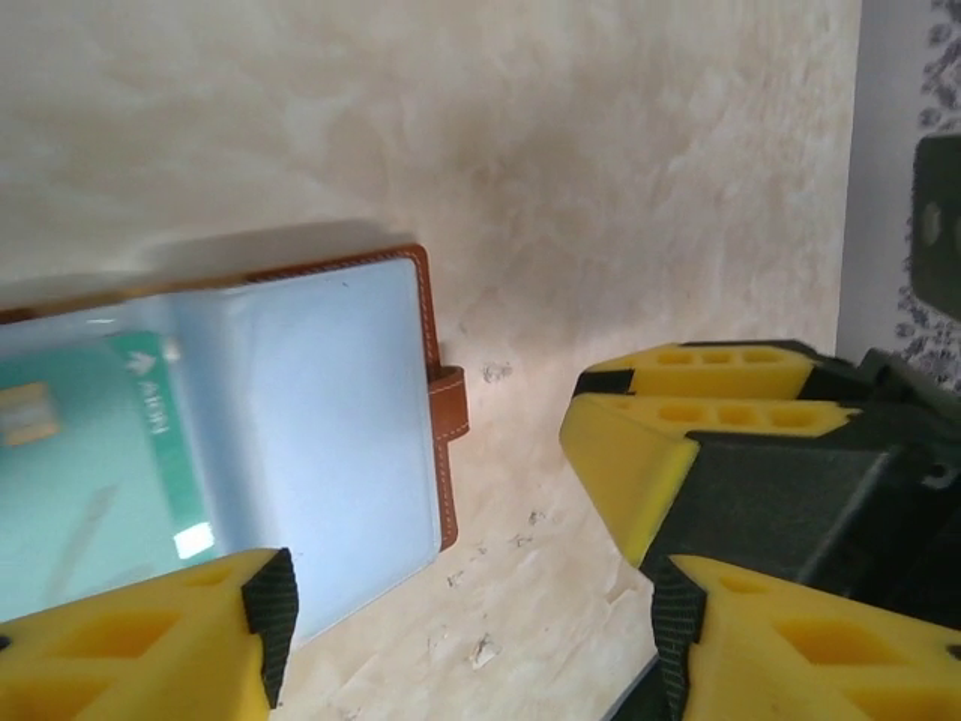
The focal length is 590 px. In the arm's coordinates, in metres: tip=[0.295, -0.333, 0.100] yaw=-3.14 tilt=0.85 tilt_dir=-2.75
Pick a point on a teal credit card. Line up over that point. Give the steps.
Teal credit card: at (101, 502)
Spot straight below the gripper: (262, 473)
Offset right in the picture ≈ -0.033 m
Offset up in the picture ≈ 0.001 m
Picture right, in the arm's axes = (cos(yaw), sin(yaw)) = (cos(-3.14), sin(-3.14)) = (-1.000, -0.002)
Picture up, in the arm's axes = (-sin(yaw), cos(yaw)) = (0.002, -1.000)
Move = offset right * picture right + offset up * picture up = -0.033 * (-1.000, -0.002) + 0.001 * (0.002, -1.000) = (0.033, -0.001) m
Goal = tip + move = (0.295, -0.333) + (0.033, -0.001) = (0.328, -0.334) m
Distance to move = sqrt(0.033^2 + (-0.001)^2) = 0.033 m
Lined up before moving (within 0.02 m)? 0.033 >= 0.02, so no
